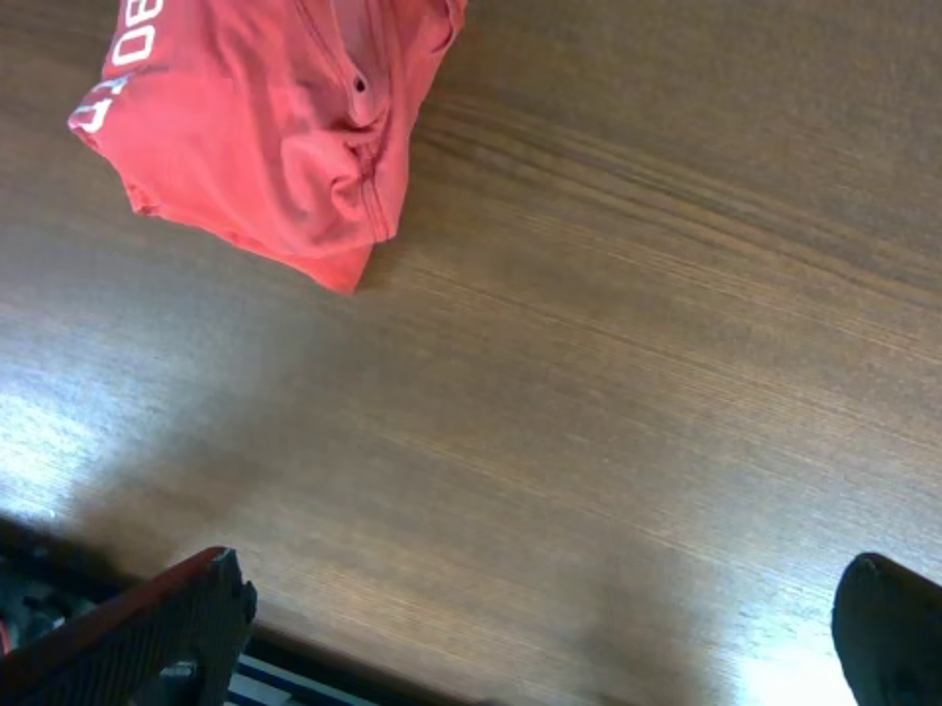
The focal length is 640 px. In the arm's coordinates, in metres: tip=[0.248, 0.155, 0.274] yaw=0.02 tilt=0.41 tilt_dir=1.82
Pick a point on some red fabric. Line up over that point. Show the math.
Red fabric: pixel (246, 114)
Where the gripper would land: (588, 398)
Gap right in the picture ≈ -0.179 m
Gap up in the picture ≈ 0.152 m
Picture right, in the arm's axes = (cos(yaw), sin(yaw)) = (cos(0.02), sin(0.02)) = (1.000, 0.020)
Picture up, in the arm's axes = (-sin(yaw), cos(yaw)) = (-0.020, 1.000)
Move = gap right * picture right + gap up * picture up = -0.179 * (1.000, 0.020) + 0.152 * (-0.020, 1.000) = (-0.182, 0.148) m
Target = tip + move = (0.248, 0.155) + (-0.182, 0.148) = (0.066, 0.303) m
Length of the move = sqrt((-0.182)^2 + 0.148^2) = 0.235 m
Lined up before moving (within 0.02 m)? 0.235 >= 0.02, so no
